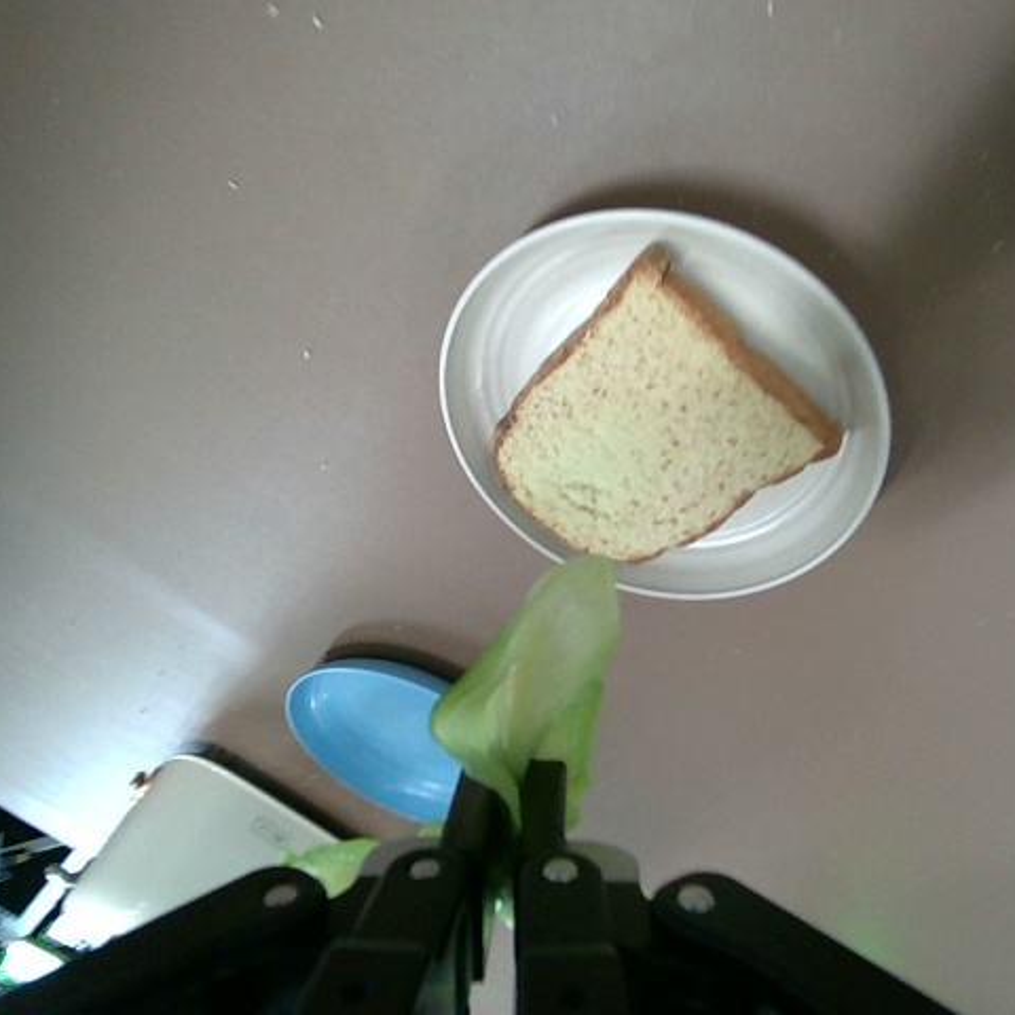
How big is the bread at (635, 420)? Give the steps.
Real size ~ 10.7 cm
Edge pixels: (562, 346), (728, 516)
Size in the image = sqrt((728 - 562)**2 + (516 - 346)**2) = 238 px
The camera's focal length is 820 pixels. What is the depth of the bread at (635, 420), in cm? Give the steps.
Distance = focal length * real size / size in the image = 820 * 10.7 / 238 = 36.9 cm
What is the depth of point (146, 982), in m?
0.093
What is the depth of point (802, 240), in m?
0.310
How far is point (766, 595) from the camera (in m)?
0.433
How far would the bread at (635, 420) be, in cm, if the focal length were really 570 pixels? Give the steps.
Distance = focal length * real size / size in the image = 570 * 10.7 / 238 = 25.6 cm
